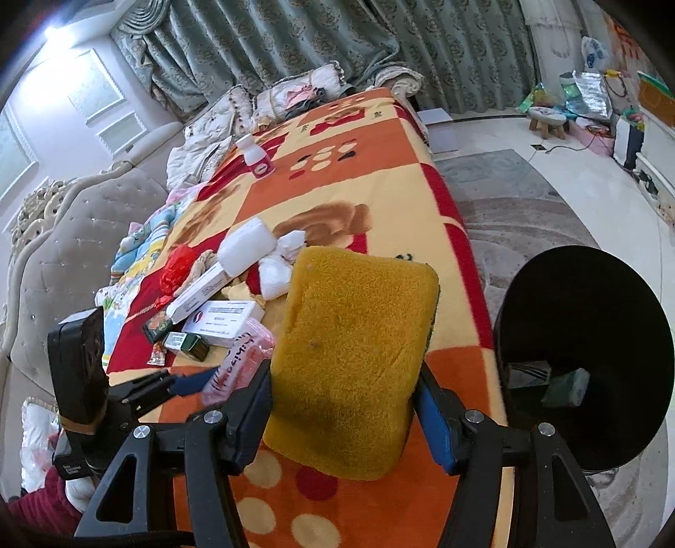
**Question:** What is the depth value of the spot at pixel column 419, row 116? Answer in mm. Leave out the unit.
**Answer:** 1184

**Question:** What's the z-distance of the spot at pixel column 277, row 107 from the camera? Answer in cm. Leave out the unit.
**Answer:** 127.7

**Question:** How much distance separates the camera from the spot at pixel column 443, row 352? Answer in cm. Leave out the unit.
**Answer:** 16.4

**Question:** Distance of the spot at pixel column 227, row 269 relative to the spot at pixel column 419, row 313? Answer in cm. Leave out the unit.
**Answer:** 19.3

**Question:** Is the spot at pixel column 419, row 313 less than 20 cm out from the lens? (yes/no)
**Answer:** Yes.

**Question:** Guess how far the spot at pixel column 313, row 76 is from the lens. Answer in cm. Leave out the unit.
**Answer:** 114.8

